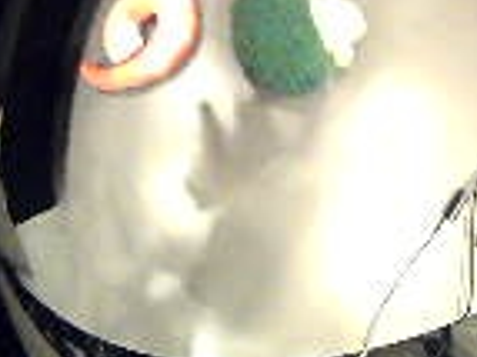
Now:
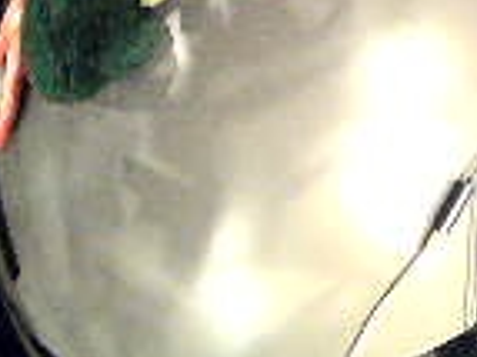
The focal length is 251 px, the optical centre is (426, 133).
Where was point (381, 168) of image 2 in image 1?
[419, 173]
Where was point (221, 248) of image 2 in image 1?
[326, 205]
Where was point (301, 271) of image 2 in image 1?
[367, 230]
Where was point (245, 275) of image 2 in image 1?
[333, 226]
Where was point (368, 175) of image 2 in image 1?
[412, 175]
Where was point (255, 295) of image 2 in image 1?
[334, 243]
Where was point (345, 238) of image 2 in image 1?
[395, 212]
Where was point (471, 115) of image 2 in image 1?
[468, 151]
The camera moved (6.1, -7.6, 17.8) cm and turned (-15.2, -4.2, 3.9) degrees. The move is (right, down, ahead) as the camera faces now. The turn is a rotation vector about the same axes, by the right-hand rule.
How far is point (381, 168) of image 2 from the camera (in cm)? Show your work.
Same point in image 1: (419, 173)
Lens distortion: small
Without the rotation = (419, 173) rotated by (15.2, 4.2, -3.9) degrees = (438, 106)
Parallax in y = 106 - 168 = -62 px
Pixels from centre = 106 - 133 = -27 px
Depth = (focal length * move down - pixels from centre * move ahead) / parallax = (251 * (-7.6) - (-27) * 17.8) / (-62) = (-1907.6 - (-480.6)) / (-62) = -1427 / (-62) = 23.0 cm
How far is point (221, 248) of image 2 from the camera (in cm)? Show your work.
Same point in image 1: (326, 205)
Lens distortion: too large to triangulate
Estimated depth ≈ 15.4 cm
